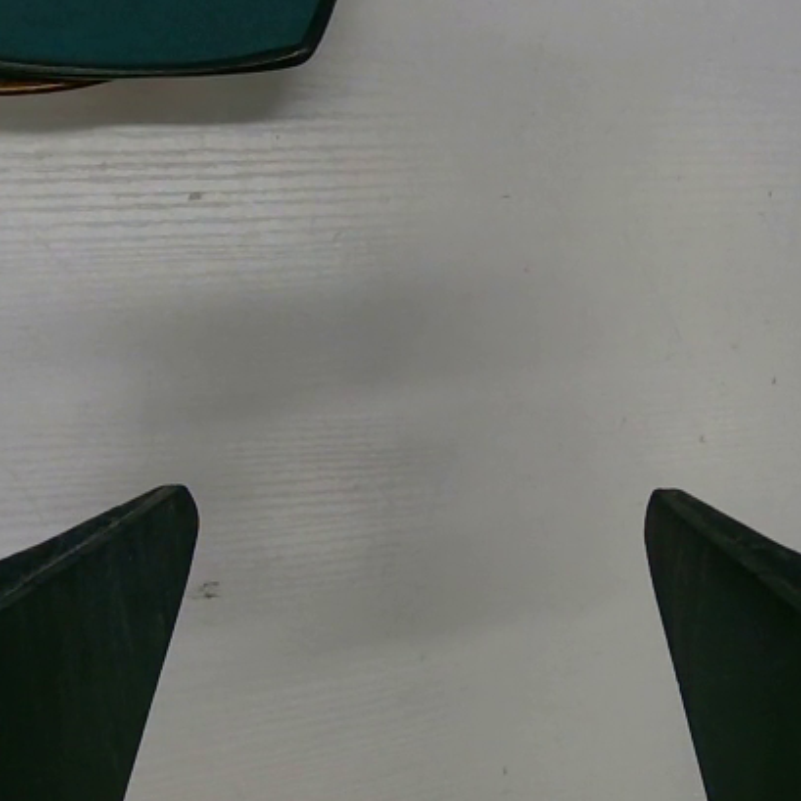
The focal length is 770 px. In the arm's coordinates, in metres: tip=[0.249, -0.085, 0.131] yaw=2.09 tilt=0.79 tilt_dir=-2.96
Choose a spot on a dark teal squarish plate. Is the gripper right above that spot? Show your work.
Dark teal squarish plate: at (93, 6)
Going straight down, the gripper lands at: (322, 415)
Gap right in the image ≈ -0.060 m
Gap up in the image ≈ 0.108 m
Image right, in the arm's axes = (cos(yaw), sin(yaw)) = (cos(2.09), sin(2.09)) = (-0.496, 0.868)
Image up, in the arm's axes = (-sin(yaw), cos(yaw)) = (-0.868, -0.496)
Move = gap right × image right + gap up × image up = -0.060 × (-0.496, 0.868) + 0.108 × (-0.868, -0.496) = (-0.064, -0.106) m
New position = tip + move = (0.249, -0.085) + (-0.064, -0.106) = (0.185, -0.191) m
Length of the move = √((-0.064)² + (-0.106)²) = 0.124 m
Lined up (within 0.02 m)? 0.124 ≥ 0.02, so no
